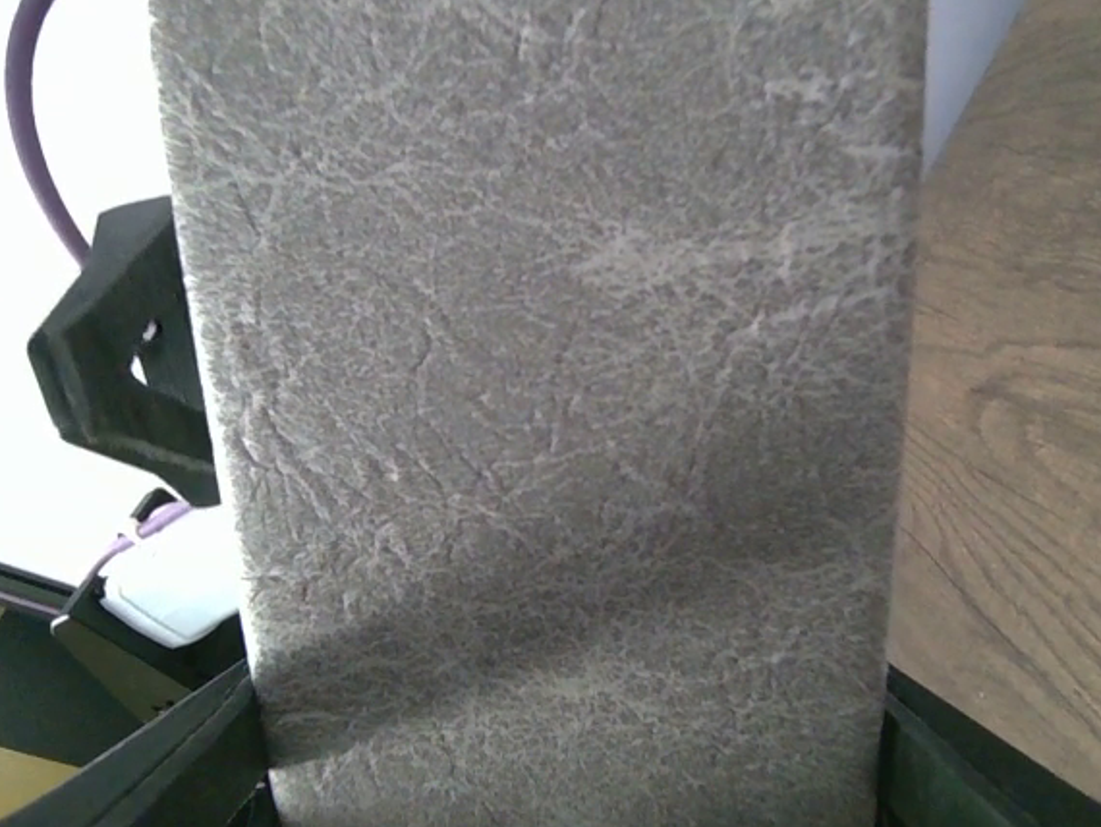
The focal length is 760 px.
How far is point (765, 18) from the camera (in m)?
0.063
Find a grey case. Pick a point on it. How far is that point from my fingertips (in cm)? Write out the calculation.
Where the fingertips would meet: at (568, 697), depth ≈ 9.5 cm
Grey case: at (545, 236), depth ≈ 6.8 cm
Ahead = object depth - fingertip depth = 6.8 - 9.5 = -2.7 cm
Right of the fingertips ≈ -0.3 cm
Down from the fingertips ≈ -5.1 cm
Distance = sqrt(ahead^2 + right^2 + down^2) = sqrt((-2.7)^2 + (-0.3)^2 + (-5.1)^2) = 5.8 cm
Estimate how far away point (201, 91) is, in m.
0.065
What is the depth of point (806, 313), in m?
0.069
